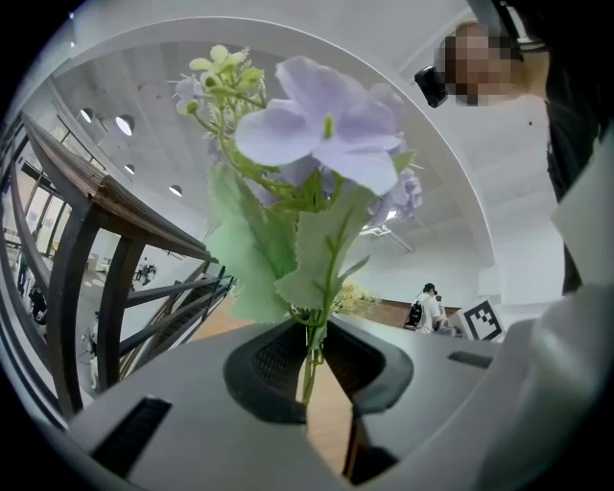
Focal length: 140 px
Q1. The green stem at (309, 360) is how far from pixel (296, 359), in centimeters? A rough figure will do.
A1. My estimate is 1 centimeter.

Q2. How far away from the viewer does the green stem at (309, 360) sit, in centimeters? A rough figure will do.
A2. 10 centimeters.

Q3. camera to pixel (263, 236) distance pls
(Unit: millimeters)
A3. 85 millimeters or so.

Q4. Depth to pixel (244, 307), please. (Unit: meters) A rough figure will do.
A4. Maybe 0.08 meters.

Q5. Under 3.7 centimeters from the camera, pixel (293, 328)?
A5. No

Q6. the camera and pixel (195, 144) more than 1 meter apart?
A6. Yes

